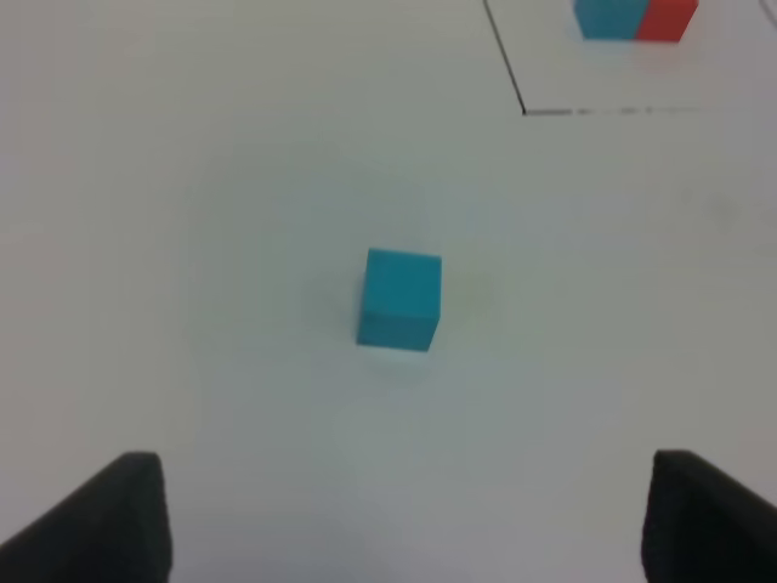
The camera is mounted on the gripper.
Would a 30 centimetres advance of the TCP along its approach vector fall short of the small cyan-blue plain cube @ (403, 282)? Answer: nope
